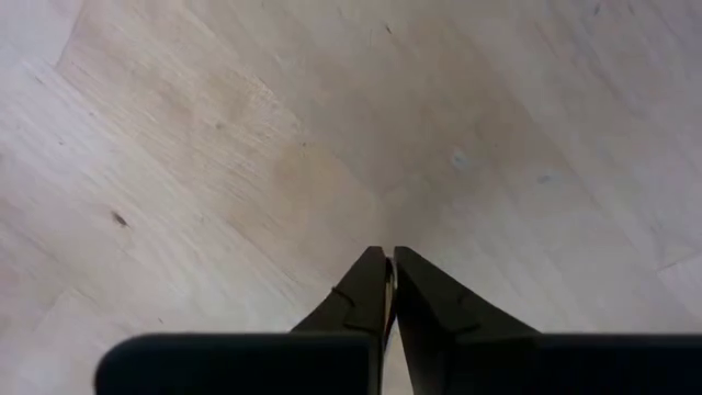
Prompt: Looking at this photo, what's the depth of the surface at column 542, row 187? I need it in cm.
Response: 10.1

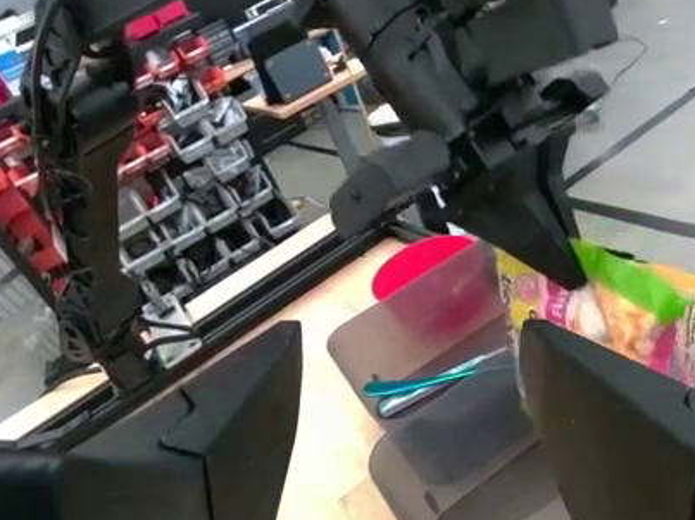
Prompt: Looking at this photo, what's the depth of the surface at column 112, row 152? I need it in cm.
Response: 46.9

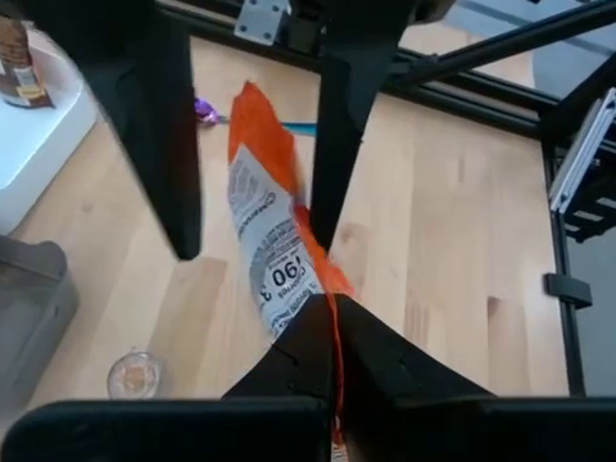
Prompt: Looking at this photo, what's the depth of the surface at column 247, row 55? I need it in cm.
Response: 52.6

